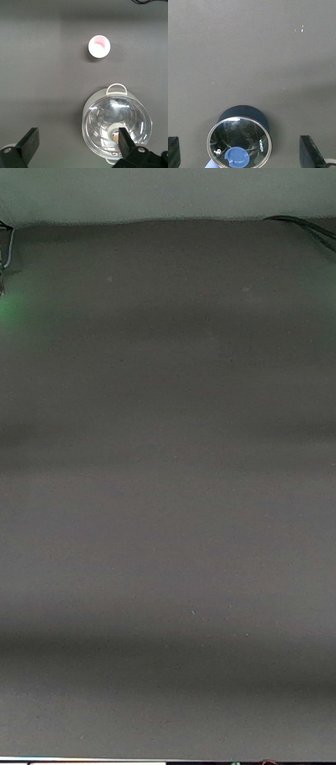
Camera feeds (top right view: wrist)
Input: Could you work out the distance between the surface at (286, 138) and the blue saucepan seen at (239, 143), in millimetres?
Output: 165 mm
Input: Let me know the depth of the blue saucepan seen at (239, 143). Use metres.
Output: 0.547 m
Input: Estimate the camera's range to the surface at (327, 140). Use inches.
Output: 24.8 in
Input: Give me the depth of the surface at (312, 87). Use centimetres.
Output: 58.0 cm
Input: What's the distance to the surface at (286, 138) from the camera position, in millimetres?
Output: 636 mm
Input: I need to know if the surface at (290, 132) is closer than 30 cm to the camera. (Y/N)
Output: N
